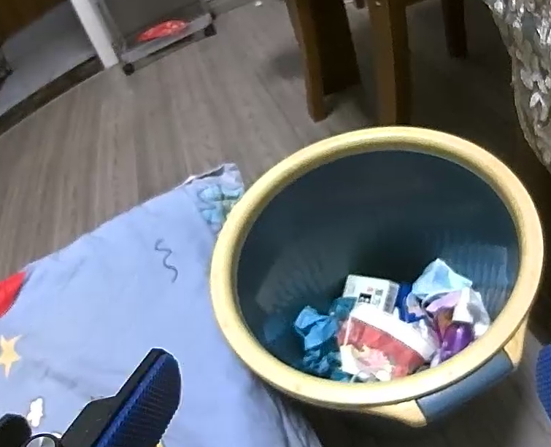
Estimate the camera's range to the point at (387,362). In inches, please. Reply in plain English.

17.3in or so.

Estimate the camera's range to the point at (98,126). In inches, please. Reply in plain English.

49.0in or so.

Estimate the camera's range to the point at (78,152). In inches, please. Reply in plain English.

46.4in or so.

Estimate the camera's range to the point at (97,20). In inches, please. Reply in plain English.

56.3in or so.

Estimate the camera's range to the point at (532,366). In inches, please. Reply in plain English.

18.0in or so.

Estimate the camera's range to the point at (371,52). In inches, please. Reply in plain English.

40.6in or so.

